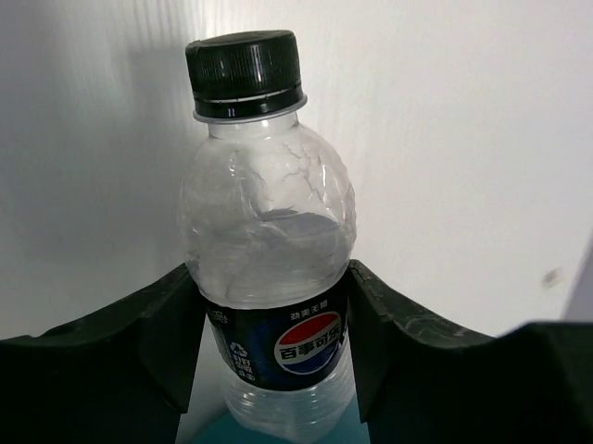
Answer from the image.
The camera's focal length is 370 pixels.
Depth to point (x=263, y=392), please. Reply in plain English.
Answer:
Along the camera's viewing axis, point (x=263, y=392) is 12.8 cm out.
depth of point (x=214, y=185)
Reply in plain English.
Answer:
The camera's distance to point (x=214, y=185) comes out to 10.0 cm.
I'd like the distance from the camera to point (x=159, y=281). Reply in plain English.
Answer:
The camera's distance to point (x=159, y=281) comes out to 11.3 cm.
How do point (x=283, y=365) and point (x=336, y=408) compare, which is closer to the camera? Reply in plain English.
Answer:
Of the two, point (x=283, y=365) and point (x=336, y=408), the one nearest the camera is point (x=283, y=365).
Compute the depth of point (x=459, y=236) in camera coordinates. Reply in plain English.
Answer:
The distance between the lens and point (x=459, y=236) is 28.9 cm.
